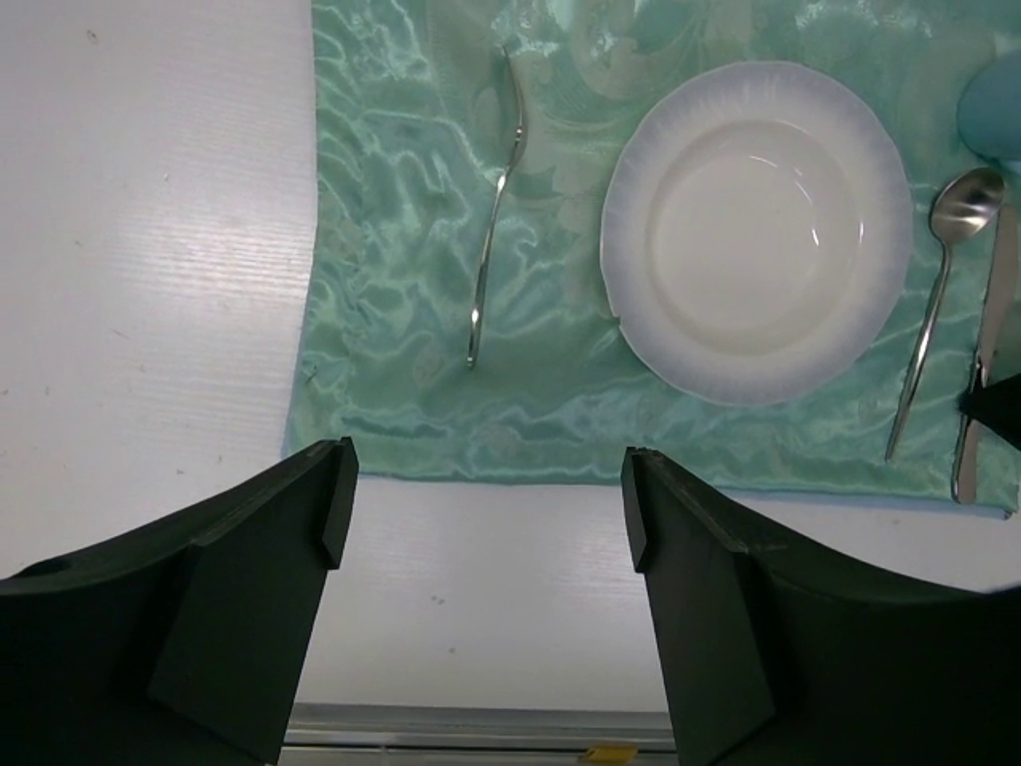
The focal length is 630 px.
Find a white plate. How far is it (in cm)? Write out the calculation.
Location: (756, 211)
Opposite edges: (756, 63), (756, 404)
Size in the image = 404 - 63 = 341 px
True size ~ 20.7 cm
Distance = focal length * true size / size in the image = 630 * 20.7 / 341 = 38.2 cm
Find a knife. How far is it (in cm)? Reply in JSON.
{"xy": [1005, 248], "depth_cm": 44.7}
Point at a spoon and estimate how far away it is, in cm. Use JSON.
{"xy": [969, 200], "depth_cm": 42.3}
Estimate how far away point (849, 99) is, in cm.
38.0
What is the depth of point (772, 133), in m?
0.390
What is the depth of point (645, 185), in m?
0.377
